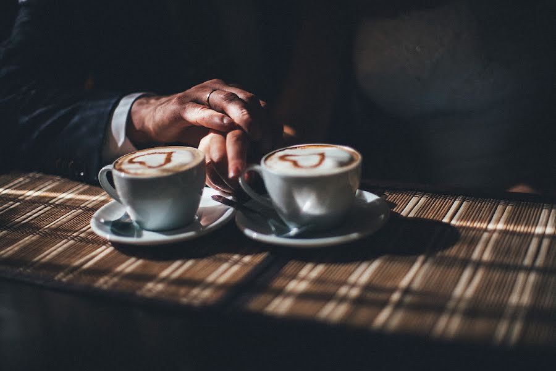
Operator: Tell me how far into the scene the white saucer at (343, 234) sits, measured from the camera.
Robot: About 67.8 cm
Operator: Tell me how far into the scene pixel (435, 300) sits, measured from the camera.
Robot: About 58.8 cm
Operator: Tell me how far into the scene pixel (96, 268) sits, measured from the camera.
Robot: About 67.3 cm
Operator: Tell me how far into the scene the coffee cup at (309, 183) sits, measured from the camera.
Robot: About 65.0 cm
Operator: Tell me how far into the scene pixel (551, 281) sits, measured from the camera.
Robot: About 59.8 cm
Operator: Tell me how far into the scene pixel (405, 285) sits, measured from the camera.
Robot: About 61.1 cm
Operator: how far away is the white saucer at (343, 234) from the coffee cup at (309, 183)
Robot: About 6.3 cm
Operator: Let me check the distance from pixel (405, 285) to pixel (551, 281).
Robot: About 11.7 cm
